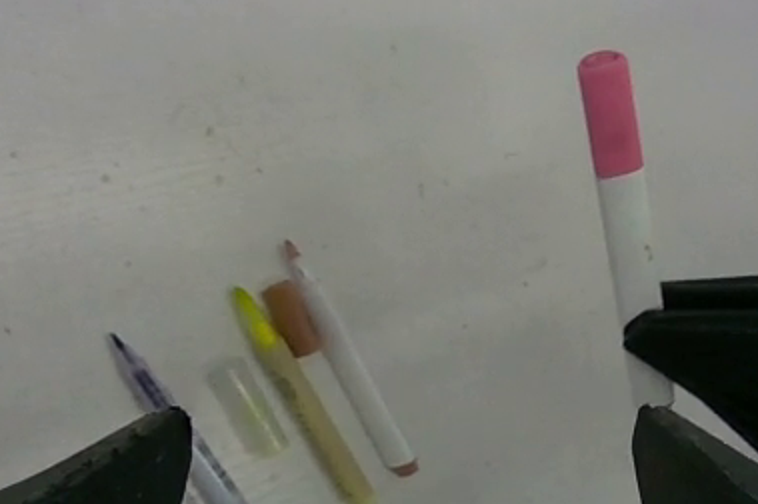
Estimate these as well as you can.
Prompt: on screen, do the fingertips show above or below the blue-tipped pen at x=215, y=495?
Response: In the frame, the fingertips are above the blue-tipped pen at x=215, y=495.

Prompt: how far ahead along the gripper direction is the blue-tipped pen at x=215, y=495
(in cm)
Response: 5 centimeters along the approach axis.

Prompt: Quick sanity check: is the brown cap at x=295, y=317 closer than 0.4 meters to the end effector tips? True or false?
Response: True.

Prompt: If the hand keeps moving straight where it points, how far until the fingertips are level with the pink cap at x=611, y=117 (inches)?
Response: Still 3 inches.

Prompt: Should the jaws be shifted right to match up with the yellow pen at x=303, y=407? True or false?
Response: False.

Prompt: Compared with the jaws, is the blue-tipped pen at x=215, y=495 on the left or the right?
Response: Going by the photo, left.

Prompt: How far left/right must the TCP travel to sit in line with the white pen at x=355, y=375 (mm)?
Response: Something like 36 millimeters to the left.

